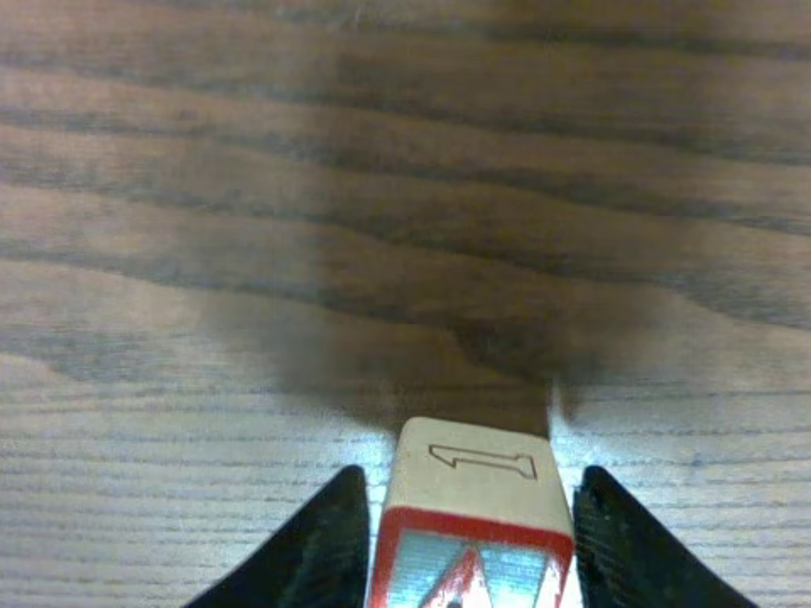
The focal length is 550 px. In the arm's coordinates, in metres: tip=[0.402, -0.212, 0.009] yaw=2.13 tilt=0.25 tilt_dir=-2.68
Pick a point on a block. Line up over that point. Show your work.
Block: at (475, 521)
Where the gripper would land: (461, 498)
Gap right in the picture ≈ 0.002 m
Gap up in the picture ≈ 0.005 m (measured in the arm's xy plane; from this camera angle, the point appears below the landing spot)
Picture right, in the arm's axes = (cos(yaw), sin(yaw)) = (cos(2.13), sin(2.13)) = (-0.531, 0.848)
Picture up, in the arm's axes = (-sin(yaw), cos(yaw)) = (-0.848, -0.531)
Move = gap right × picture right + gap up × picture up = 0.002 × (-0.531, 0.848) + 0.005 × (-0.848, -0.531) = (-0.005, -0.001) m
Goal = tip + move = (0.402, -0.212) + (-0.005, -0.001) = (0.397, -0.213) m
Distance to move = √((-0.005)² + (-0.001)²) = 0.005 m
Lined up before moving (within 0.02 m)? 0.005 < 0.02, so yes
